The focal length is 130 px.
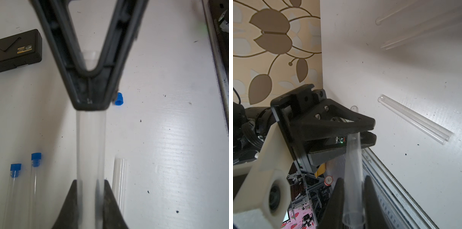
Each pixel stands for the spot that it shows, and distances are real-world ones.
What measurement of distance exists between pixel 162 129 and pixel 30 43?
34.1 centimetres

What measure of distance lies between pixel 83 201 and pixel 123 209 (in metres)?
0.143

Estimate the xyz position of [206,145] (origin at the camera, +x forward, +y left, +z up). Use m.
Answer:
(0.226, -0.136, -0.044)

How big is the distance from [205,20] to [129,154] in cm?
33.7

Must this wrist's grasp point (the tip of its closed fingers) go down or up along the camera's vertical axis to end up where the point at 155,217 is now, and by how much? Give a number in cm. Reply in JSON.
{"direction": "down", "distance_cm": 8.1}

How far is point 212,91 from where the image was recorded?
0.861ft

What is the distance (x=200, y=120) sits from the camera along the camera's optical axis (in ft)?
0.791

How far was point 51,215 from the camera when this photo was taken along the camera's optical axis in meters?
0.178

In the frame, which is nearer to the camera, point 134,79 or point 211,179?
point 211,179

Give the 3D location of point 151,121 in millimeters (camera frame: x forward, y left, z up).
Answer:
(239, -61, -11)

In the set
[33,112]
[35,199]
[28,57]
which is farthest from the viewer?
[28,57]

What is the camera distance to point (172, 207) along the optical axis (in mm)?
193

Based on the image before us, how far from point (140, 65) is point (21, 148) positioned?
0.933 ft

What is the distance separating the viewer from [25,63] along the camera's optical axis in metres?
0.281

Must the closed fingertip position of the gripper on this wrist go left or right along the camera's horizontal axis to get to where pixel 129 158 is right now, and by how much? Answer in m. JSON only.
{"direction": "right", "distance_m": 0.039}

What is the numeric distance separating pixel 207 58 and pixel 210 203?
238 mm

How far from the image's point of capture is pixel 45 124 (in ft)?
0.753

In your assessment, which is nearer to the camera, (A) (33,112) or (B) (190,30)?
(A) (33,112)

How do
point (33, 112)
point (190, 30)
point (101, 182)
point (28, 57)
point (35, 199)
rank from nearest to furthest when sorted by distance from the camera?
point (101, 182) < point (35, 199) < point (33, 112) < point (28, 57) < point (190, 30)

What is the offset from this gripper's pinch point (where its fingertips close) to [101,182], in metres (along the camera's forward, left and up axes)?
(-0.017, -0.009, 0.012)

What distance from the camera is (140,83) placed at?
0.268 m

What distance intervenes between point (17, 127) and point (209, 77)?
0.378m

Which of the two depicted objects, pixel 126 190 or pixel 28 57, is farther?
pixel 28 57

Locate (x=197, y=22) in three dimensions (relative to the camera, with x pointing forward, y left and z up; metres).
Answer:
(0.329, -0.182, 0.195)

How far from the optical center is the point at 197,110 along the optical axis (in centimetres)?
24.8

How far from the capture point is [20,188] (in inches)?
7.37

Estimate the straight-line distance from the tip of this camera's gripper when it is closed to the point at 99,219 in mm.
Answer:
30
